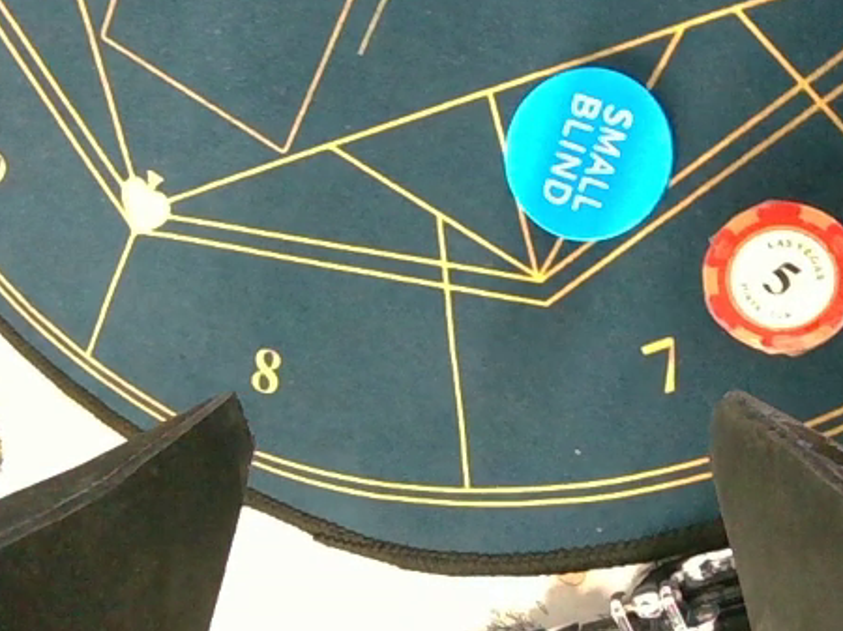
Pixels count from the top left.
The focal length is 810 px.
Input: How wide should I open the fingers to get around the blue disc? No need to be exact. Write numbers in words.
Output: Two inches.
